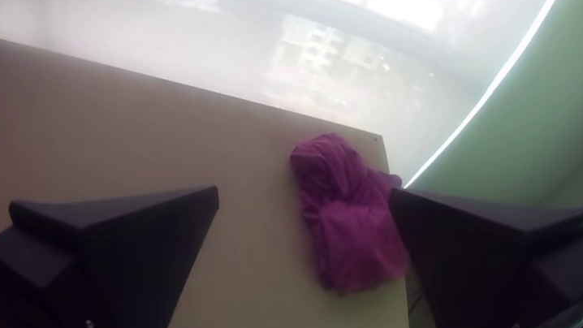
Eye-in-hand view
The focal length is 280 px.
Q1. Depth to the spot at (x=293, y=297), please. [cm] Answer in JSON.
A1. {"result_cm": 36.5}

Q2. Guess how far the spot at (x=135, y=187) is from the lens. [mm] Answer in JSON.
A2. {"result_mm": 390}

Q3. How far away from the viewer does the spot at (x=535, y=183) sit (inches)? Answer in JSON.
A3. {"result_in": 34.6}

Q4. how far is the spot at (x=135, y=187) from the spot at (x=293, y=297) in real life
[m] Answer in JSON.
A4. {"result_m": 0.288}

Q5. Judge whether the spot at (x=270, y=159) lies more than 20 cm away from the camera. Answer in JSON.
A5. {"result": true}

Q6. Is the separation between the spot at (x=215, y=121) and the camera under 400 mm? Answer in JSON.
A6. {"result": false}

